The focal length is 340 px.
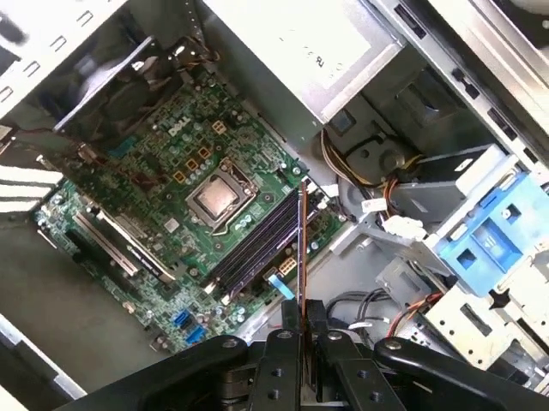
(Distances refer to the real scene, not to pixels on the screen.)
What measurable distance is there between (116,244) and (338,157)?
0.257 metres

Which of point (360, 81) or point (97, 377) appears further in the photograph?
point (97, 377)

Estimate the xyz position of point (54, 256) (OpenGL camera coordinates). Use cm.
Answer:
(-22.9, -4.9, -34.9)

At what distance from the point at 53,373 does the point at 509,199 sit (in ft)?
1.052

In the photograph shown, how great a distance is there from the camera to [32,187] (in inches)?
12.83

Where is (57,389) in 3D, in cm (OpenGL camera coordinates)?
(-14.0, -11.6, -21.5)

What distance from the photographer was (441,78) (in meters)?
0.229

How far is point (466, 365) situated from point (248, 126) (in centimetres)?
31.6

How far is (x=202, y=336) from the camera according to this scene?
375 millimetres

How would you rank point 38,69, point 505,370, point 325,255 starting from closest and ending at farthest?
point 38,69, point 505,370, point 325,255

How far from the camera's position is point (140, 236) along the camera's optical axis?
0.306m

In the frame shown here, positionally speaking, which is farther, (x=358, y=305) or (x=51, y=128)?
(x=358, y=305)

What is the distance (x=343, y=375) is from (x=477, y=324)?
19.9cm

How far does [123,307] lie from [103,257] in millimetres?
60

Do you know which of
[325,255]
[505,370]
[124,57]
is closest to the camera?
[124,57]

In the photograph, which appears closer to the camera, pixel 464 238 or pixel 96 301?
pixel 464 238

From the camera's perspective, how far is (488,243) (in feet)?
0.755

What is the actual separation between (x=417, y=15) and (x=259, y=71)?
0.366 feet

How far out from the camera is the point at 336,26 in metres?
0.227

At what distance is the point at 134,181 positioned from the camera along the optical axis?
364mm

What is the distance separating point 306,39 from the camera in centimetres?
22.7

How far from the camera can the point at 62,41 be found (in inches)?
8.00

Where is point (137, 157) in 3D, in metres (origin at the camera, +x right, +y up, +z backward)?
(-0.148, 0.056, -0.364)
